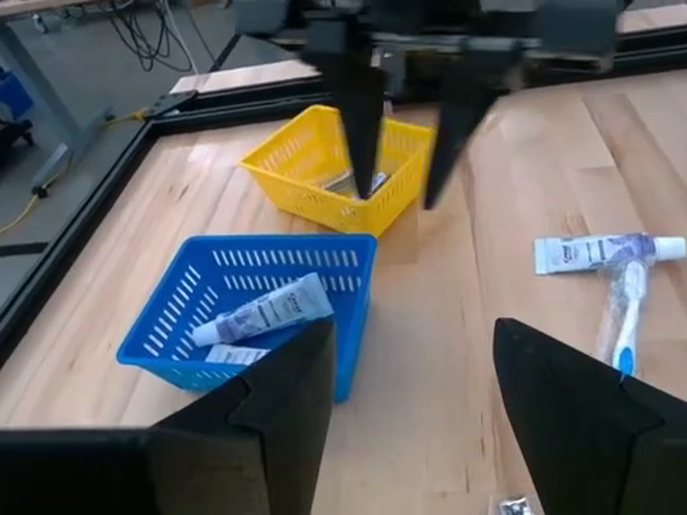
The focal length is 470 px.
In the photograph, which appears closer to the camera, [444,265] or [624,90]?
[444,265]

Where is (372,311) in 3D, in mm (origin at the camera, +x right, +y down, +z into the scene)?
(23, 41, 351)

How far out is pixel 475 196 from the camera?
41.8 centimetres

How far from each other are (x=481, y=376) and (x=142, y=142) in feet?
1.684

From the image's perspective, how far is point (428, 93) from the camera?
0.542m

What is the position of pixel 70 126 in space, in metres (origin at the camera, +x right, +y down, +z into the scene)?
(-1.472, -0.710, 2.609)

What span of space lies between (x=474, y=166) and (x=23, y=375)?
428mm

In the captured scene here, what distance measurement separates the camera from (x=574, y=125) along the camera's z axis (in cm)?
46.3

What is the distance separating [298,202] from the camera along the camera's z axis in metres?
0.424

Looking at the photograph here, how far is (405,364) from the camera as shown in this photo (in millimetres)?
313

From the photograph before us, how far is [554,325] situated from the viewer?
308 millimetres

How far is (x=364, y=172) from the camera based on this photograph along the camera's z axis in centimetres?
24.6

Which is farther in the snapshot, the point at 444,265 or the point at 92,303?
the point at 92,303

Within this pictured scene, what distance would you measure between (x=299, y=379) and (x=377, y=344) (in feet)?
0.849

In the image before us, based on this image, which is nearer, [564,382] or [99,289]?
[564,382]

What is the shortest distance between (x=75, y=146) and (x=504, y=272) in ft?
9.303

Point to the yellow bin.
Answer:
(329, 180)

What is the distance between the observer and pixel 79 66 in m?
3.483
